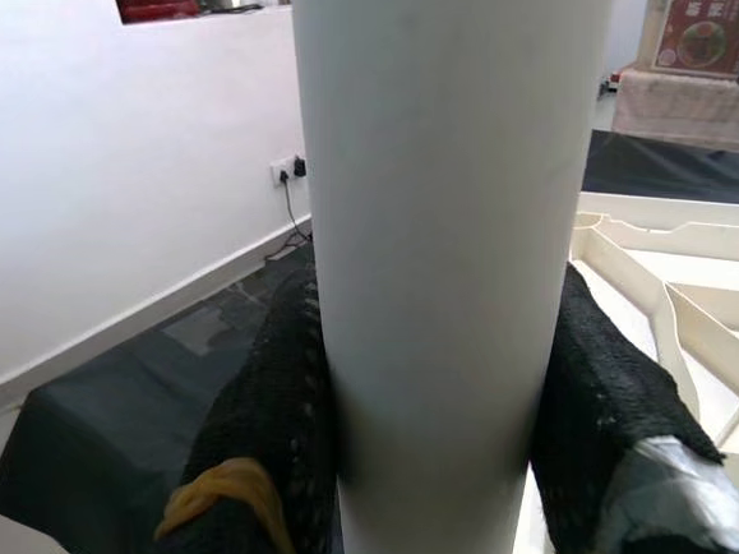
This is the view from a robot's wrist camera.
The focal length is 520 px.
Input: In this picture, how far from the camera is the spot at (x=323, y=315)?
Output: 65mm
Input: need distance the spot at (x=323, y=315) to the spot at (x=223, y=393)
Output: 15mm
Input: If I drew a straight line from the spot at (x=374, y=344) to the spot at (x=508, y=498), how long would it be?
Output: 33mm
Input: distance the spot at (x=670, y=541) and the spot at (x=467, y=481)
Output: 25mm
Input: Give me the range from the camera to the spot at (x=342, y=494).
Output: 78mm
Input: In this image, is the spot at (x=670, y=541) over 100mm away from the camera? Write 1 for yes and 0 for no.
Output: 0
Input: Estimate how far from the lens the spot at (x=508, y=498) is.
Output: 74mm
